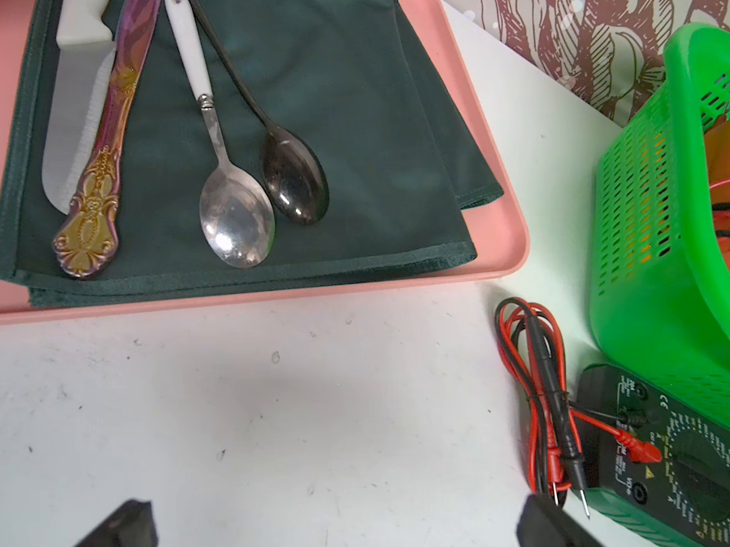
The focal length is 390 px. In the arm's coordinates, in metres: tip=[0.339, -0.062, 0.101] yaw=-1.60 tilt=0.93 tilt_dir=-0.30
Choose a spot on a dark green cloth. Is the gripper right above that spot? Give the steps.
Dark green cloth: pixel (331, 61)
Going straight down, the gripper lands at: (271, 497)
Offset right in the image ≈ 0.022 m
Offset up in the image ≈ 0.251 m
Image right, in the arm's axes = (cos(yaw), sin(yaw)) = (cos(-1.60), sin(-1.60)) = (-0.029, -1.000)
Image up, in the arm's axes = (-sin(yaw), cos(yaw)) = (1.000, -0.029)
Move = offset right × image right + offset up × image up = 0.022 × (-0.029, -1.000) + 0.251 × (1.000, -0.029) = (0.250, -0.029) m
New position = tip + move = (0.339, -0.062) + (0.250, -0.029) = (0.589, -0.091) m
Distance to move = √(0.250² + (-0.029)²) = 0.252 m
Lined up (within 0.02 m)? 0.252 ≥ 0.02, so no
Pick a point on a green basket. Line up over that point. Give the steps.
Green basket: pixel (675, 323)
Going straight down, the gripper lands at: (271, 497)
Offset right in the image ≈ 0.200 m
Offset up in the image ≈ 0.077 m
Image right, in the arm's axes = (cos(yaw), sin(yaw)) = (cos(-1.60), sin(-1.60)) = (-0.029, -1.000)
Image up, in the arm's axes = (-sin(yaw), cos(yaw)) = (1.000, -0.029)
Move = offset right × image right + offset up × image up = 0.200 × (-0.029, -1.000) + 0.077 × (1.000, -0.029) = (0.071, -0.202) m
New position = tip + move = (0.339, -0.062) + (0.071, -0.202) = (0.410, -0.264) m
Distance to move = √(0.071² + (-0.202)²) = 0.214 m
Already lined up (within 0.02 m)? 0.214 ≥ 0.02, so no
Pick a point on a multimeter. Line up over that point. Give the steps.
Multimeter: pixel (725, 505)
Going straight down, the gripper lands at: (271, 497)
Offset right in the image ≈ 0.251 m
Offset up in the image ≈ -0.007 m
Image right, in the arm's axes = (cos(yaw), sin(yaw)) = (cos(-1.60), sin(-1.60)) = (-0.029, -1.000)
Image up, in the arm's axes = (-sin(yaw), cos(yaw)) = (1.000, -0.029)
Move = offset right × image right + offset up × image up = 0.251 × (-0.029, -1.000) + (-0.007) × (1.000, -0.029) = (-0.014, -0.251) m
New position = tip + move = (0.339, -0.062) + (-0.014, -0.251) = (0.325, -0.313) m
Distance to move = √((-0.014)² + (-0.251)²) = 0.251 m
Already lined up (within 0.02 m)? 0.251 ≥ 0.02, so no
